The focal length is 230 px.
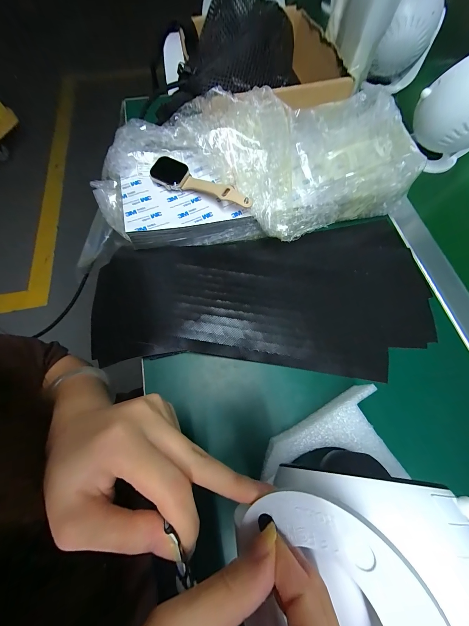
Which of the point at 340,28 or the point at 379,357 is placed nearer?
the point at 379,357

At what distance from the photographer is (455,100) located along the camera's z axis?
288 millimetres

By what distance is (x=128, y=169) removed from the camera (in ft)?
0.934

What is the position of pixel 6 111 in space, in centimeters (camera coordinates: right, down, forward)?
(-131.5, -116.1, 133.0)

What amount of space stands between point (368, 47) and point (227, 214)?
1.096 feet

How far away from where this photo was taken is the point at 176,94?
28.3 cm

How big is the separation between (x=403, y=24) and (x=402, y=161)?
28.7cm

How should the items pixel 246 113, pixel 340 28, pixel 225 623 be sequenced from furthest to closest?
pixel 340 28 > pixel 246 113 > pixel 225 623

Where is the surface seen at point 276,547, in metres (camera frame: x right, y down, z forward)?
(0.018, 0.098, 0.096)

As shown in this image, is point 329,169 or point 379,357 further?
point 329,169

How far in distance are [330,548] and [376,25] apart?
1.795 ft

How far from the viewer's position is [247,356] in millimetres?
244

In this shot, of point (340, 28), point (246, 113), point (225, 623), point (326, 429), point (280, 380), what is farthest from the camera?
point (340, 28)

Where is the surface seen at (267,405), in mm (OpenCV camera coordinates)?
(33, 94, 233)

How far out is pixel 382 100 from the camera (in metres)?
0.282

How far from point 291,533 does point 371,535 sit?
0.033 meters

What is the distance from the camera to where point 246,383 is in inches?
9.39

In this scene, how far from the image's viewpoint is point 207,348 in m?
0.244

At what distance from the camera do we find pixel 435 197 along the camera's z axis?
691 mm

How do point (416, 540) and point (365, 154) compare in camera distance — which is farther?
point (365, 154)

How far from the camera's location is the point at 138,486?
0.103 metres

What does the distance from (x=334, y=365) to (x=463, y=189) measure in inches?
30.71

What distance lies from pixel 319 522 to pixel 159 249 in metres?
0.285
